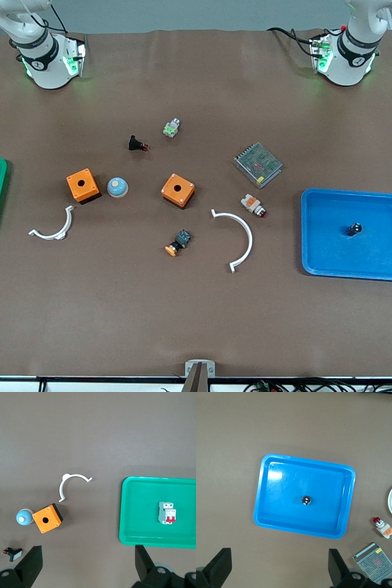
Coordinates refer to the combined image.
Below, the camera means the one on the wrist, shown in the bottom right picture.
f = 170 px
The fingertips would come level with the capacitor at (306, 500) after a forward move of 397 mm.
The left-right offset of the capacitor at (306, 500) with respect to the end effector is 65 mm to the right.
